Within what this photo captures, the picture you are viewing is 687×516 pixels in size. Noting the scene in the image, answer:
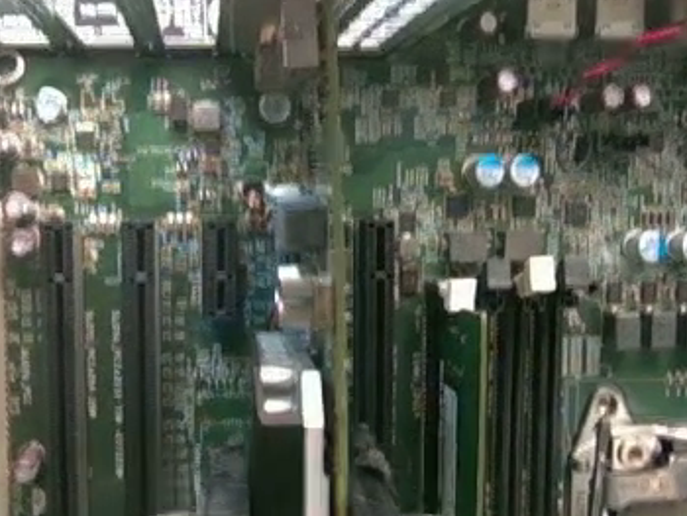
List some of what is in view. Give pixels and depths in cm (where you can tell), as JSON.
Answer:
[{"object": "gpu", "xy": [299, 458]}, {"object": "motherboard", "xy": [218, 244], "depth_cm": 20.1}]

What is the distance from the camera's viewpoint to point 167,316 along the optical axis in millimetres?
203

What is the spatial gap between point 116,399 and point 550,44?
150 mm

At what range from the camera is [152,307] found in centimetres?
20.1

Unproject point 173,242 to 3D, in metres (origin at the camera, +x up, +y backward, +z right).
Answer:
(0.004, -0.201, -0.045)

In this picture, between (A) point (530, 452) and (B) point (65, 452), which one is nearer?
(B) point (65, 452)

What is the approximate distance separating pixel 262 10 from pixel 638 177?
0.12m

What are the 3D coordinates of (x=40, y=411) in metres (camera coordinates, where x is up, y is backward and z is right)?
(-0.041, -0.198, -0.080)

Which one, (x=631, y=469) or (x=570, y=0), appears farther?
(x=631, y=469)

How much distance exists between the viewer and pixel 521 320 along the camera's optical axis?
0.696 feet

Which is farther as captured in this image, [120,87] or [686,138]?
[686,138]

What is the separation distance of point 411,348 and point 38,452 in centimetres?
10.3

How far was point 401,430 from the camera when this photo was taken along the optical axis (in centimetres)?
21.5

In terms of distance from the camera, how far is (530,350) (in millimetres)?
218

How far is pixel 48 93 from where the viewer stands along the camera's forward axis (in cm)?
19.2

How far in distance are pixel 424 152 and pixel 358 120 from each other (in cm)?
2.0

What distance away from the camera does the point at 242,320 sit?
0.678 feet

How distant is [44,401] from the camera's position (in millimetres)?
198
